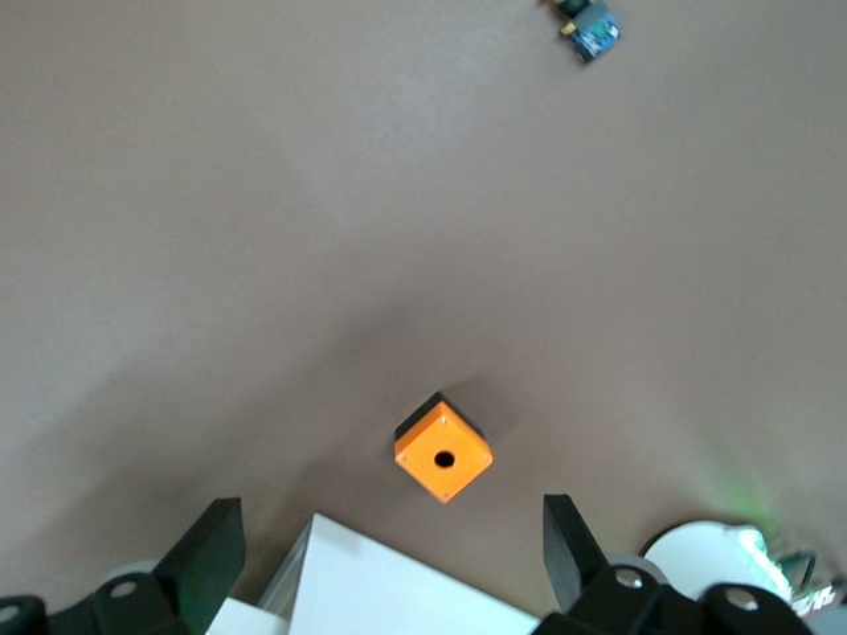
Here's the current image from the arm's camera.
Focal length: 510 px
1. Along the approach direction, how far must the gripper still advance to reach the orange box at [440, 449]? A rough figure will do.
35 centimeters
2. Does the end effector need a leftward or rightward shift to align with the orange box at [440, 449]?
Right
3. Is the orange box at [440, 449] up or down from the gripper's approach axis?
Down
